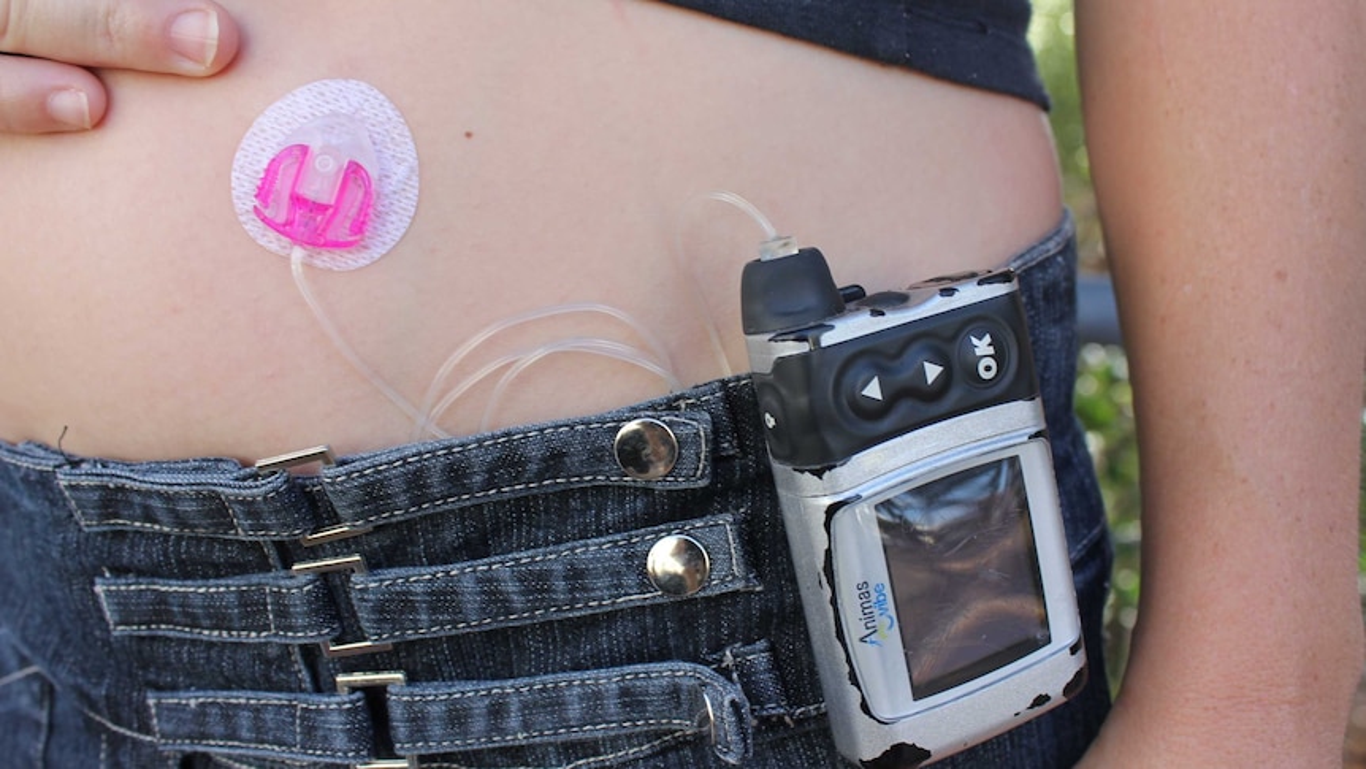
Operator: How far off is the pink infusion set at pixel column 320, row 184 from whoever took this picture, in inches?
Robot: around 9.9in
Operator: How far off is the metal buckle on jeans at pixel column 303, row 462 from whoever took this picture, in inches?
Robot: around 9.8in
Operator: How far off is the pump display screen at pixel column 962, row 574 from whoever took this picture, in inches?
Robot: around 9.7in
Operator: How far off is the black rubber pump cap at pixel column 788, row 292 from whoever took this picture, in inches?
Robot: around 9.2in
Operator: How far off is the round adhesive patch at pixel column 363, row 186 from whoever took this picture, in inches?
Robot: around 9.9in
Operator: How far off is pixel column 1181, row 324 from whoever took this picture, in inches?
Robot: around 10.8in
